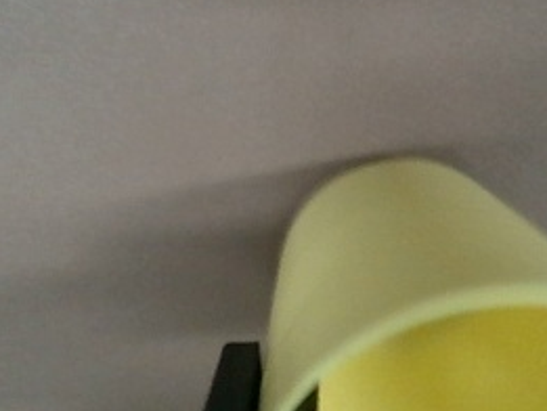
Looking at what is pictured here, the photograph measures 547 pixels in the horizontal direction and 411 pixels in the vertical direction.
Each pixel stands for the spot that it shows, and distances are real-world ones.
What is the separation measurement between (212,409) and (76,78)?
86 millimetres

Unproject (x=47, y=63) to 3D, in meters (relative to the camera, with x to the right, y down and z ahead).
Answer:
(-0.051, -0.032, 0.184)

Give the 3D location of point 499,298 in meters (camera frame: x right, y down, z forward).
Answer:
(0.036, 0.015, 0.128)

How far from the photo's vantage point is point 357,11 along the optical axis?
18.3cm

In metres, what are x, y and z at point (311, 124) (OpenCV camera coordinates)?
(0.009, -0.019, 0.192)

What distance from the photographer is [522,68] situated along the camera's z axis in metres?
0.189

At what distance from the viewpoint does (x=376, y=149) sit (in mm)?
195

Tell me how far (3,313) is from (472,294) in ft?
0.412

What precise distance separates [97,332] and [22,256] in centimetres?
2.7

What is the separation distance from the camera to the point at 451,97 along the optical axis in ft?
0.626

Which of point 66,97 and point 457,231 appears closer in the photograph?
point 457,231

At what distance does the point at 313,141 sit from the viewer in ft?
0.634

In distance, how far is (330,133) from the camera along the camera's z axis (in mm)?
193

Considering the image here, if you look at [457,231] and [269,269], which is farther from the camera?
[269,269]

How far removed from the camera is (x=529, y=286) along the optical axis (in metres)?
0.130

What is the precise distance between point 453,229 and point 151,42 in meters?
0.080

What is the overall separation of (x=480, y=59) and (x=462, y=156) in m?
0.024

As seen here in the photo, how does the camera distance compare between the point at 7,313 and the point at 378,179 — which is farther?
the point at 7,313

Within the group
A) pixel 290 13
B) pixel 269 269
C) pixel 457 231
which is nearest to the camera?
pixel 457 231

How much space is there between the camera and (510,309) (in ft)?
0.676

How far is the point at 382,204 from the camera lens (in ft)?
0.552

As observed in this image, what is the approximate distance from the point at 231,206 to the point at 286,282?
0.106 feet

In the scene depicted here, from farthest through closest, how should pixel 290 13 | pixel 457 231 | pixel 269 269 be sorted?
1. pixel 269 269
2. pixel 290 13
3. pixel 457 231
